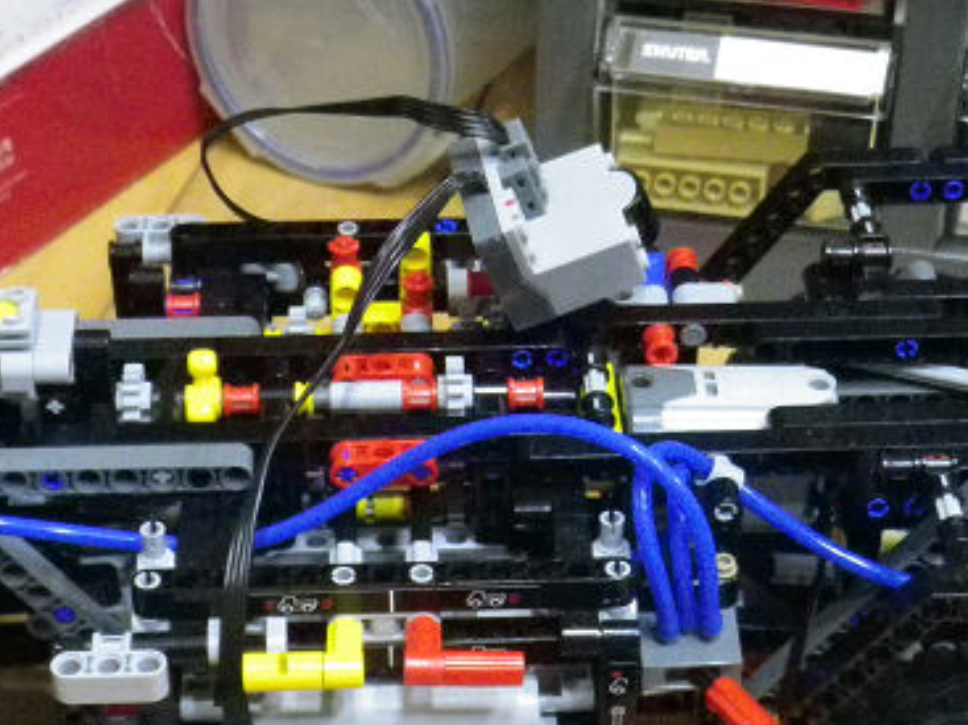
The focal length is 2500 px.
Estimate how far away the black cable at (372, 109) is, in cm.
59.8
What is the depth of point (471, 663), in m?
0.502
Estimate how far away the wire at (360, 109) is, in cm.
59.8
